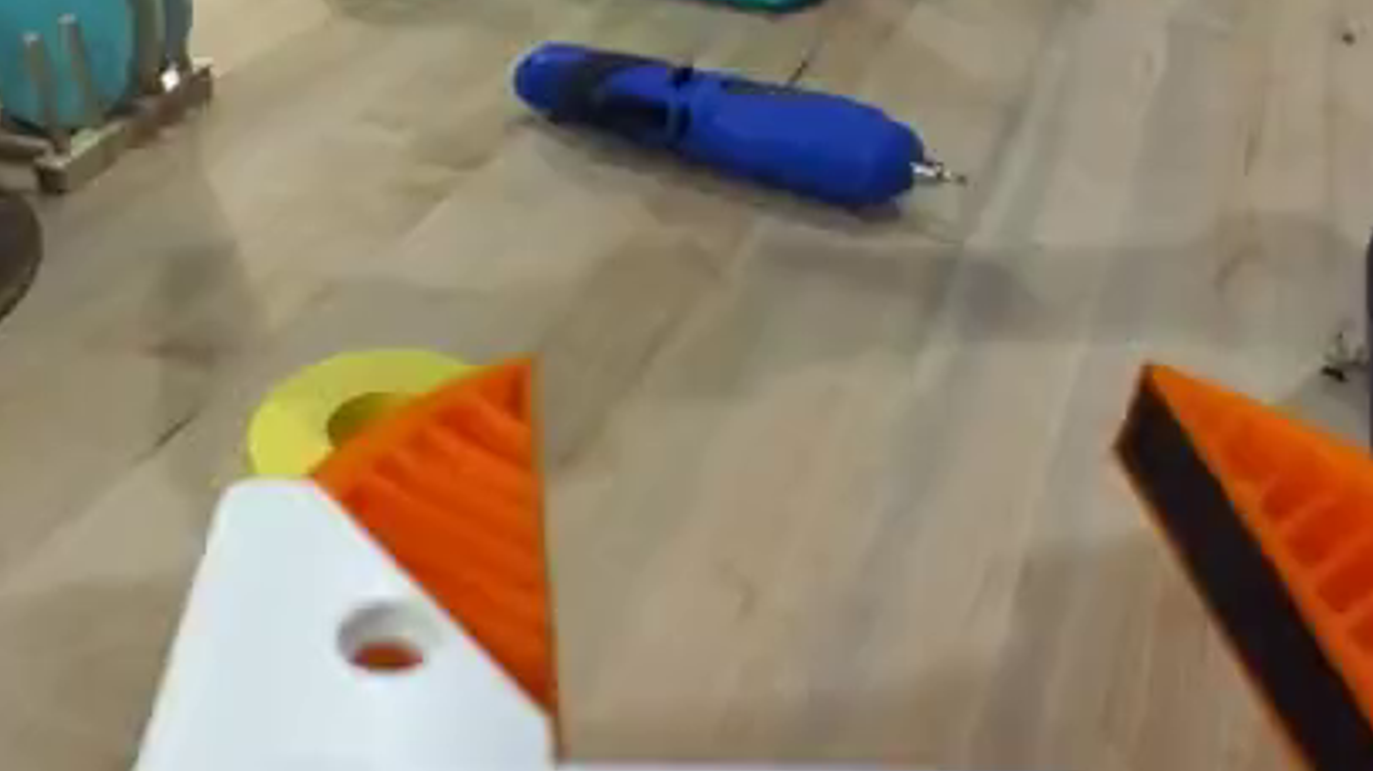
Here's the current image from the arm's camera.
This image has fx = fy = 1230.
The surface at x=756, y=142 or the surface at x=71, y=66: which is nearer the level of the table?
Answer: The surface at x=756, y=142
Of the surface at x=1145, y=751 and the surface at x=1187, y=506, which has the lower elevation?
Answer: The surface at x=1145, y=751
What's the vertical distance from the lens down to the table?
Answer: 0.287 m
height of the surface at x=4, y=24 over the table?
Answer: 0.058 m
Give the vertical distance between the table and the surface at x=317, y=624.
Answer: 0.203 m
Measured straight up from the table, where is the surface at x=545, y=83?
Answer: 0.025 m
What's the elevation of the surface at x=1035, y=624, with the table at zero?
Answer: 0.000 m
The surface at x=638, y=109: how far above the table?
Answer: 0.026 m
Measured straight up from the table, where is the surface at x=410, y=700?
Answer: 0.203 m
